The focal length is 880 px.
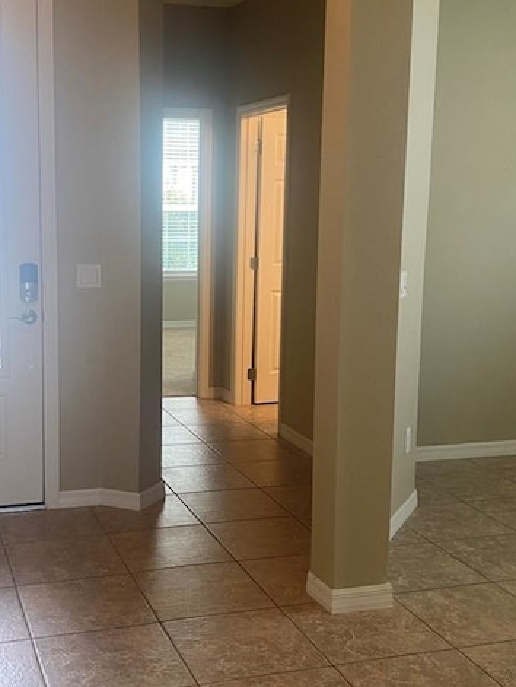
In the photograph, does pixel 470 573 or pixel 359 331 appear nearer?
pixel 359 331

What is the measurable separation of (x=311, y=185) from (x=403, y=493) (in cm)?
184

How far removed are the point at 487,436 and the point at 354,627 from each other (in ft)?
7.93

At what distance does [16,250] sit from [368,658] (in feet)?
7.35

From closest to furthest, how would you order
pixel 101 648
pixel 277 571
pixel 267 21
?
pixel 101 648 < pixel 277 571 < pixel 267 21

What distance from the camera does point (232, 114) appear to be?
19.9ft

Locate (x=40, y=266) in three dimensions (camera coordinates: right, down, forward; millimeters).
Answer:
(-992, -352, 3908)

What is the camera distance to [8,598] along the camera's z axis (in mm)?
3186

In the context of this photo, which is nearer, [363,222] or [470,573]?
[363,222]

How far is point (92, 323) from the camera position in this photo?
13.3 ft

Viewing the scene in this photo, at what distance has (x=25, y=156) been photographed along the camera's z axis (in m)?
3.82

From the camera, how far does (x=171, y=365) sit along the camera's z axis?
25.6 ft

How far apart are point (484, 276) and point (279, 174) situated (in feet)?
5.61

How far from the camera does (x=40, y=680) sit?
2.67m

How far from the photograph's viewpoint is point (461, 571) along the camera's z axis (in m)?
3.65

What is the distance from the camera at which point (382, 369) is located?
10.3ft

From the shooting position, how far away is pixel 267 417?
19.9ft

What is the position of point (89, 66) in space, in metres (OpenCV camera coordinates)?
(-0.76, -1.25, 3.88)

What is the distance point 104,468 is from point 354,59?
7.46ft

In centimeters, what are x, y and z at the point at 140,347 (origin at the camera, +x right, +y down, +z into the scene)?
(-55, 2, 407)

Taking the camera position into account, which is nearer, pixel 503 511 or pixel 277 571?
pixel 277 571

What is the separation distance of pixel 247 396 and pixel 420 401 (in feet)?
5.37

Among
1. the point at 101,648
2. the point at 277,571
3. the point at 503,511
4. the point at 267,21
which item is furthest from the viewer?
the point at 267,21
